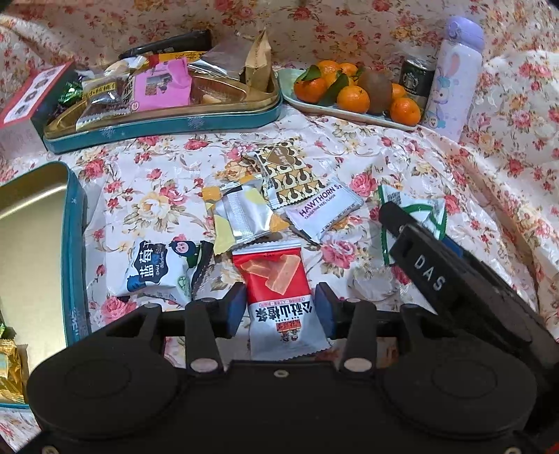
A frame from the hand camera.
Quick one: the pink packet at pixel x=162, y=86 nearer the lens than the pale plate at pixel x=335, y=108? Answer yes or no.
yes
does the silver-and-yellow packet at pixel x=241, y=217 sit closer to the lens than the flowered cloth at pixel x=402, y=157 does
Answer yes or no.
yes
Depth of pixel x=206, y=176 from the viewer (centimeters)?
About 22.4 cm.
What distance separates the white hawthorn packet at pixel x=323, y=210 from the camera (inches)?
Its depth is about 7.9 in.
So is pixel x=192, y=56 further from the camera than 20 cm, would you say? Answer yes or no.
yes
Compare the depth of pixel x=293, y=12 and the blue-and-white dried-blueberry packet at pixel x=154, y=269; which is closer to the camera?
That would be the blue-and-white dried-blueberry packet at pixel x=154, y=269.
